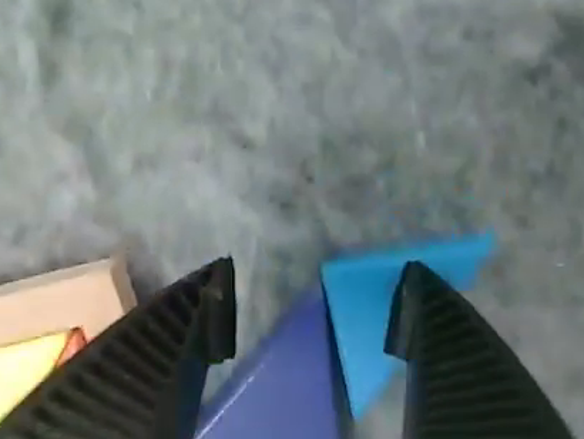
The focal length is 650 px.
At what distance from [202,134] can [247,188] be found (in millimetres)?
15

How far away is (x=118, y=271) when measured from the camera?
0.135 metres

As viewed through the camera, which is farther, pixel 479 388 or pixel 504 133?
pixel 504 133

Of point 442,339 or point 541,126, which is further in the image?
point 541,126

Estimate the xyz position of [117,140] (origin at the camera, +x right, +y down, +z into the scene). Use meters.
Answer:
(-0.036, -0.016, 0.133)

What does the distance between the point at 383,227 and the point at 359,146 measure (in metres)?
0.018

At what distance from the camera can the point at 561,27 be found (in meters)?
0.128

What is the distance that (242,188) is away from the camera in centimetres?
13.6

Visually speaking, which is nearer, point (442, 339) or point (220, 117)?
point (442, 339)

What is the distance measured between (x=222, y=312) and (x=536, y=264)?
0.069m

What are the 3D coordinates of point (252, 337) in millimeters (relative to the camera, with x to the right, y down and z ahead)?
(-9, 26, 145)

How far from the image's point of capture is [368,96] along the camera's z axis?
0.431 feet

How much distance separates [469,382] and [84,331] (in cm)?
7.8

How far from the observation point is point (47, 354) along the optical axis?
5.31 inches

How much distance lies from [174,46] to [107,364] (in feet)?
0.213

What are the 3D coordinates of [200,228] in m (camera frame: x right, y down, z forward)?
(-0.020, 0.002, 0.138)

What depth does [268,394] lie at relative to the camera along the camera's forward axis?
141 mm

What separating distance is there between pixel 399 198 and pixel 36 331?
0.080 m

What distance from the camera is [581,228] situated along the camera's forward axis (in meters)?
0.139

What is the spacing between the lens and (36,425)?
0.084 m

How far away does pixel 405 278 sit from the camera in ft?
0.398
